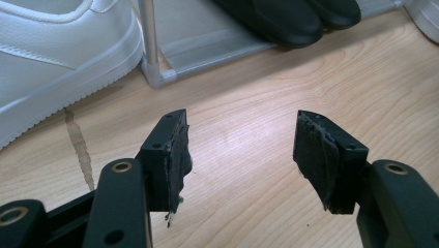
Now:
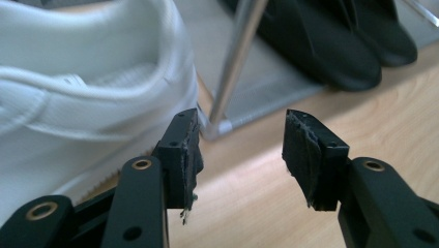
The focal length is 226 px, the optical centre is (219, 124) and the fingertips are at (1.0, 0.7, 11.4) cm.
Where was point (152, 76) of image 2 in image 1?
[78, 6]
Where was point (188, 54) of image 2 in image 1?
out of view
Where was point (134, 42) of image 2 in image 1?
out of view
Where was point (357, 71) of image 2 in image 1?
[301, 28]
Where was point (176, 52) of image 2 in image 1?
out of view
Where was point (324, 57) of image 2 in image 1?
[267, 14]
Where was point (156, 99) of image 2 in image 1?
[85, 27]
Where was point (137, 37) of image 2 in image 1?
out of view
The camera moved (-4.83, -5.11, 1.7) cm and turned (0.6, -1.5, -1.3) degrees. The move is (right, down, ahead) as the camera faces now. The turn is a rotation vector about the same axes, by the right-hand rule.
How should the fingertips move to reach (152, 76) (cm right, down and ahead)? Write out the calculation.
Same point in image 1: (78, 6)
Lens distortion: small
Corrected for the turn = (78, 6) rotated by (-0.6, 1.5, 1.3) degrees = (89, 8)
Disparity in y = 8 − 76 = -68 px
Pixels from centre = 8 − 124 = -116 px
Depth = (focal length × move down − pixels from centre × move ahead) ÷ disparity = (226 × (-5.11) − (-116) × 1.7) ÷ (-68) = (-1154.86 − (-197.2)) ÷ (-68) = -957.66 ÷ (-68) = 14.1 cm
Right of the camera = (x − centre x) × depth ÷ focal length = (152 − 219) × 14.1 ÷ 226 = -4.2 cm
Down from the camera = (y − centre y) × depth ÷ focal length = (76 − 124) × 14.1 ÷ 226 = -3.0 cm
From the fingertips = (right, down, depth) − fingertips = (-4.2, -3.0, 14.1) − (1.0, 0.7, 11.4) = (-5.2, -3.7, 2.7) cm
Between the fingers? no
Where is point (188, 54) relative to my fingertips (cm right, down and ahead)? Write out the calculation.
Same point in image 1: out of view, so can't triangulate
Estimated depth ≈ 15.4 cm
Right of the camera = (x − centre x) × depth ÷ focal length = (188 − 219) × 15.4 ÷ 226 = -2.1 cm
Down from the camera = (y − centre y) × depth ÷ focal length = (54 − 124) × 15.4 ÷ 226 = -4.8 cm
From the fingertips = (right, down, depth) − fingertips = (-2.1, -4.8, 15.4) − (1.0, 0.7, 11.4) = (-3.1, -5.5, 4.0) cm
Between the fingers? no
